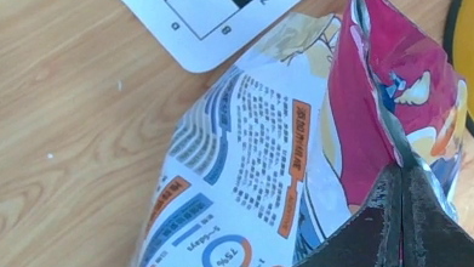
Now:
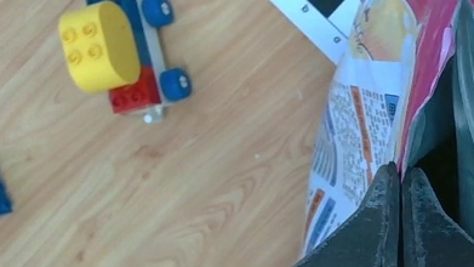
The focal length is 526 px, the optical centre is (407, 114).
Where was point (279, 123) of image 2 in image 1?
[87, 116]
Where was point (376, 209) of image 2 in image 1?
on the gripper
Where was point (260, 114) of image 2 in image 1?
[60, 104]
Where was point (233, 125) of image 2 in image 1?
[18, 115]
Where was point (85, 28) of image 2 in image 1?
out of view
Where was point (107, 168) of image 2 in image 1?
out of view
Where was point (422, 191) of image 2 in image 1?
on the gripper
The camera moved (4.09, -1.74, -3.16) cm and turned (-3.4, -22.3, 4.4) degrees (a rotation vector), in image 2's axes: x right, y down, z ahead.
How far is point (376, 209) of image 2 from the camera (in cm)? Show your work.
Match in image 1: it moves with the camera, so can't triangulate
Depth ≈ 10.7 cm
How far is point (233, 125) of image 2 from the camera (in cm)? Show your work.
Match in image 1: (18, 115)
Lens distortion: too large to triangulate
Depth ≈ 45.0 cm
